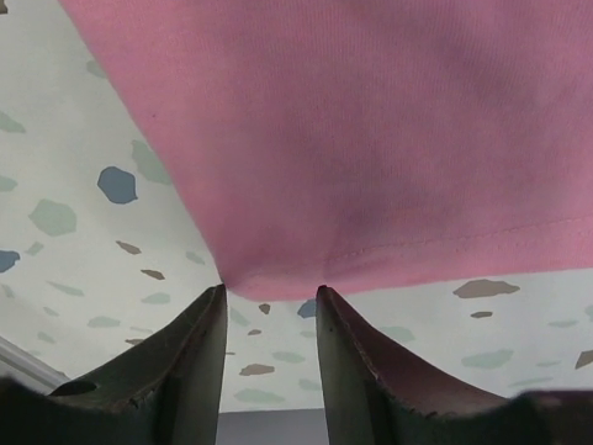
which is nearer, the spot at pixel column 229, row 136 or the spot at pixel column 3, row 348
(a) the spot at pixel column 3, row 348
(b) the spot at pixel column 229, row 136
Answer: b
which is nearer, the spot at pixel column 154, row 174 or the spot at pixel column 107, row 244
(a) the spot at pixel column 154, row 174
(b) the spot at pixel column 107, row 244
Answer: a
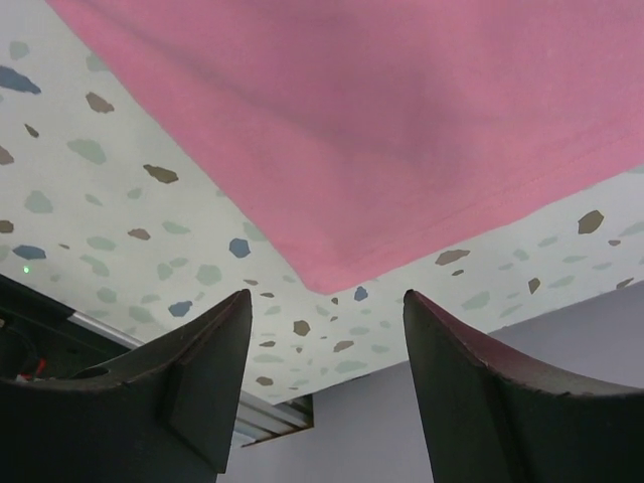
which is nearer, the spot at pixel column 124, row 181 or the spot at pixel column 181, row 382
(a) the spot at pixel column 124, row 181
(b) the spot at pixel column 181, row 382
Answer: b
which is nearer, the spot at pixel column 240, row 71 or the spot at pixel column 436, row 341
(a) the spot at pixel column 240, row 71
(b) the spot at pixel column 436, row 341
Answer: b
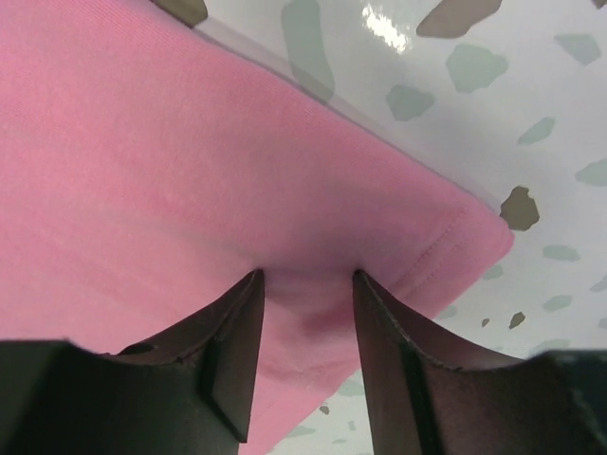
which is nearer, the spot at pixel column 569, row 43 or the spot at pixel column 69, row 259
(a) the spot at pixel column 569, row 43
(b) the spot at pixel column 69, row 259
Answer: a
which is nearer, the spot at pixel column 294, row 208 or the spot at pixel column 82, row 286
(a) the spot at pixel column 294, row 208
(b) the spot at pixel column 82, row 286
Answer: a
